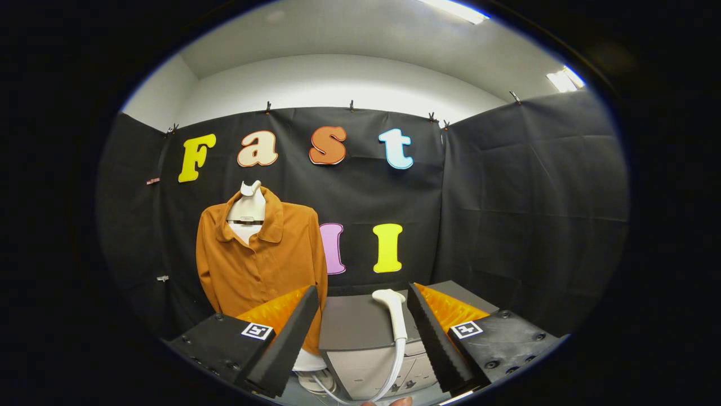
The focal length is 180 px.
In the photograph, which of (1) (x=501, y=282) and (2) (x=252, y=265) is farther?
(1) (x=501, y=282)

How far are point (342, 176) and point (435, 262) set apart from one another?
83.9 cm

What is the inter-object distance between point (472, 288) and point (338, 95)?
161.1 centimetres

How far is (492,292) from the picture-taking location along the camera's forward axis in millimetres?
742

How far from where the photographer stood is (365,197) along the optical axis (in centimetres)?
98.4

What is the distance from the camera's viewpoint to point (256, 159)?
2.697ft

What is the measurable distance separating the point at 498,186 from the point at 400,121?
745 mm

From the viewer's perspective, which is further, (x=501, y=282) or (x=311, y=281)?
(x=501, y=282)

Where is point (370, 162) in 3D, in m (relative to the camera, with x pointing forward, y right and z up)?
(0.981, 0.033, 0.301)

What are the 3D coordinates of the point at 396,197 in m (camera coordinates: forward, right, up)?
(1.021, 0.175, 0.087)

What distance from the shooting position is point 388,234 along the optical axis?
3.305 ft

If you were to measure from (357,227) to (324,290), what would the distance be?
49.4 centimetres

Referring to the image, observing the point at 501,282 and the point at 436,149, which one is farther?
the point at 436,149

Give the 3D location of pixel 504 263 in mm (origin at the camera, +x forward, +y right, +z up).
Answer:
(717, 724, -315)

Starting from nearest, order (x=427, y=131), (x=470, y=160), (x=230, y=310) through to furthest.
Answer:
(x=230, y=310)
(x=470, y=160)
(x=427, y=131)

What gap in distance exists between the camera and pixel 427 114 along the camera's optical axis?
3.651ft

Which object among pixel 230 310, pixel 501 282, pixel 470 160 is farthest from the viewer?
pixel 470 160

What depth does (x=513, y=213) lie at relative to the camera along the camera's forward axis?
700 mm

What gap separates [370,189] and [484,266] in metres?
0.810

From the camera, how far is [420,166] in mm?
1050

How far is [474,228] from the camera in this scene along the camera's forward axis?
2.986 feet

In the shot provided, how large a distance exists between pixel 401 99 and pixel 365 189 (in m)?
0.826

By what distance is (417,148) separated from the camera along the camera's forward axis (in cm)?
105.1
